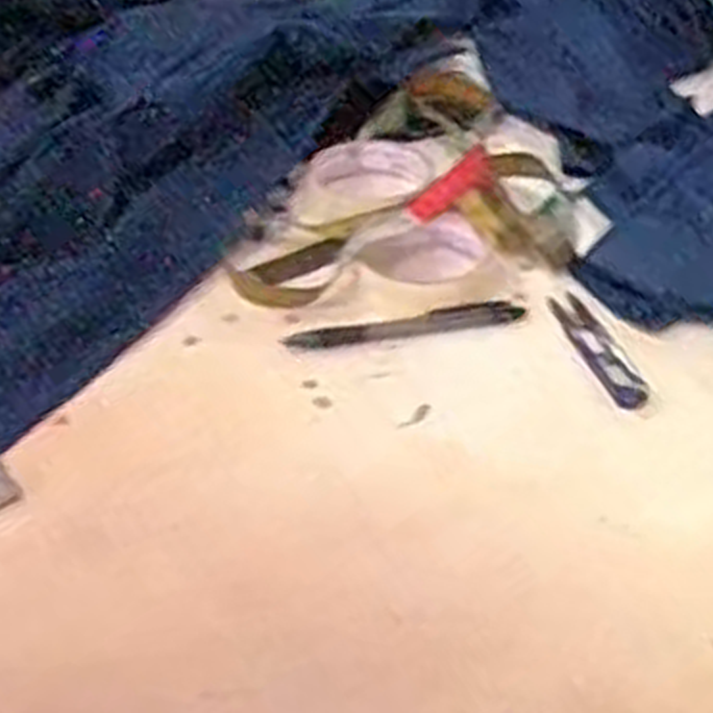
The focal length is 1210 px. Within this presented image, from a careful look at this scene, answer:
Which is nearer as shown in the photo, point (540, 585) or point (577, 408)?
point (540, 585)

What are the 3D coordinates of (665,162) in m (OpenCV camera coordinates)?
(0.204, -0.128, 0.786)

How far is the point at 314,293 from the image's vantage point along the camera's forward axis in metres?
0.70

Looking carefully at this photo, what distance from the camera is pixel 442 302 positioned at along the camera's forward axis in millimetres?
690

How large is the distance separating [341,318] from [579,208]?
191 millimetres

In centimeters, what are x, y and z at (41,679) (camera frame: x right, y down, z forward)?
(-13.0, 13.3, 50.9)

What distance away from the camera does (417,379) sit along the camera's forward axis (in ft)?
2.13

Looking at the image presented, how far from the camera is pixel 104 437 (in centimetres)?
61.0

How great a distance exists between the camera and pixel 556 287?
0.71 m

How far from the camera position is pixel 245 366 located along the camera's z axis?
64.8cm

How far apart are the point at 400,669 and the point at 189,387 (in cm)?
20.2

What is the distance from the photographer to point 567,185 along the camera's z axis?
2.616 ft

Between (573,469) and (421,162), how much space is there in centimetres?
30.1

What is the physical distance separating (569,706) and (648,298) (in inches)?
11.27

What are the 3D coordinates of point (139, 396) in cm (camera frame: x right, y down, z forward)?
(-11.3, 2.1, 63.4)

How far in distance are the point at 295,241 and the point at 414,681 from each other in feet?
1.09

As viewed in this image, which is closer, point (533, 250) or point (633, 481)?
point (633, 481)

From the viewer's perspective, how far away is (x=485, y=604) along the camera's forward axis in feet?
1.75

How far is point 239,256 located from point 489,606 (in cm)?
29.5

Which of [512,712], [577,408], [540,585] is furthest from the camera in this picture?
[577,408]

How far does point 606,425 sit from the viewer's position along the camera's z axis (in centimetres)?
61.7

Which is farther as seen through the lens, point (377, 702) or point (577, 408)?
point (577, 408)

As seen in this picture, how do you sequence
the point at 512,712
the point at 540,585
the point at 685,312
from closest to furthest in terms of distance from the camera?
the point at 512,712 < the point at 540,585 < the point at 685,312
